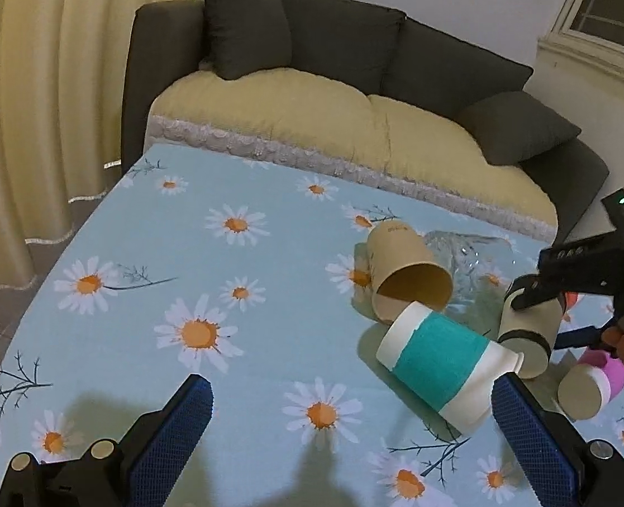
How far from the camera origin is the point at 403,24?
40.00 inches

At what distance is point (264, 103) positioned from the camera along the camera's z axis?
2.448 ft

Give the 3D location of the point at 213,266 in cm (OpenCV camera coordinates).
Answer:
(-8.6, 1.1, 29.0)

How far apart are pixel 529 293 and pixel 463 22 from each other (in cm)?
134.1

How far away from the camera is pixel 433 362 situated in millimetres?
207

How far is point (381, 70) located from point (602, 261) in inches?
44.68

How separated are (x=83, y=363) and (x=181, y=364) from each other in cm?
7.3

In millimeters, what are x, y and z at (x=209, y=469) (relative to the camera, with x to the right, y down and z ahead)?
(-64, 122, 165)

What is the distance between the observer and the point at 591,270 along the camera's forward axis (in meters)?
0.192

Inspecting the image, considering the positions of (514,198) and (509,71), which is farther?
(509,71)

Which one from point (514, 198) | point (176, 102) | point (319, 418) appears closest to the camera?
point (319, 418)

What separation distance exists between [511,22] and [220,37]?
46.00 inches

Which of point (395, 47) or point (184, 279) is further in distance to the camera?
point (395, 47)

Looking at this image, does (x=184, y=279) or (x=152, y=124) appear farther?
(x=152, y=124)

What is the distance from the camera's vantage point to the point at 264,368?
0.229 meters

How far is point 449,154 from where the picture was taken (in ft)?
2.724

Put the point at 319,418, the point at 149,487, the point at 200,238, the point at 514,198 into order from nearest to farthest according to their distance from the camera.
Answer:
1. the point at 149,487
2. the point at 319,418
3. the point at 200,238
4. the point at 514,198

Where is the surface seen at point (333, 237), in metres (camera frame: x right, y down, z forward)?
(0.023, -0.017, 0.366)

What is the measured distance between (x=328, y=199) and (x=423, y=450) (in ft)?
1.001

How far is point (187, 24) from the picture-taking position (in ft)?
2.160

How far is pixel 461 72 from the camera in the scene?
1037mm

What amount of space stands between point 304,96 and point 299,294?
0.696 metres

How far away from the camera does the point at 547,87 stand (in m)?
1.036
